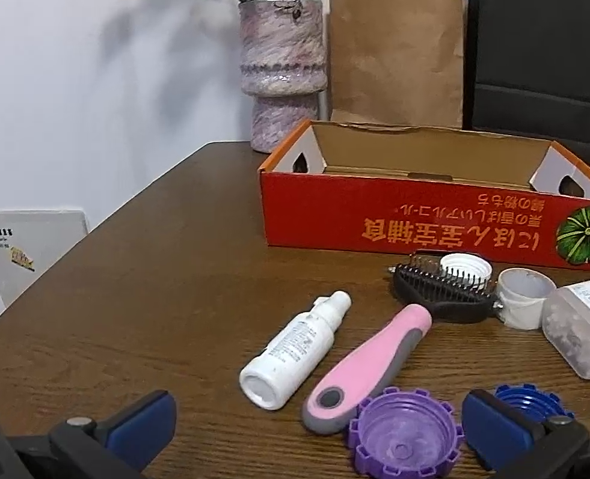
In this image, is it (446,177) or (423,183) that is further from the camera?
(446,177)

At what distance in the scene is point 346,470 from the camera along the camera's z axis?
19.1 centimetres

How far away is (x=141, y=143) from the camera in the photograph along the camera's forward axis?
845 millimetres

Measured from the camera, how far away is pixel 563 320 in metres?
0.248

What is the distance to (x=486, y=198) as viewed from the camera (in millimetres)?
336

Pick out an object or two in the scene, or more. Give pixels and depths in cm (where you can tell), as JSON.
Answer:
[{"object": "purple cap", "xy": [404, 439], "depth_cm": 19.0}, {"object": "pink-handled pet brush", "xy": [371, 357], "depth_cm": 23.4}, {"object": "black paper bag", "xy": [551, 56], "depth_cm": 52.5}, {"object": "open red cardboard box", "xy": [443, 224], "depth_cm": 35.6}, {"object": "blue cap", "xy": [526, 401]}, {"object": "brown paper bag", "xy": [395, 56], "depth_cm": 62.2}]

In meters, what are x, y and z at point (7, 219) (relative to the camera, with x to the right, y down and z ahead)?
(-0.750, -0.069, 0.997)

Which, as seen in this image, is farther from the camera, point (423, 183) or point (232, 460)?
point (423, 183)

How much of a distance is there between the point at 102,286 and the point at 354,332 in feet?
0.701

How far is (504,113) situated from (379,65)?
198mm

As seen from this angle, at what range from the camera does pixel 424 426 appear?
0.633ft

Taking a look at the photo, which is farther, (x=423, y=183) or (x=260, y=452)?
(x=423, y=183)

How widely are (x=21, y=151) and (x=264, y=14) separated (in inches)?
27.40

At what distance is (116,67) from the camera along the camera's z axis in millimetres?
783

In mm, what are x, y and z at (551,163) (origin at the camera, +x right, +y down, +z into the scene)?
(320, -103, 493)

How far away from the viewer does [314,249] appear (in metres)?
0.393

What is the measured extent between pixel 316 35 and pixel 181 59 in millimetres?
278

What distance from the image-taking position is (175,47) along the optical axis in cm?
74.8
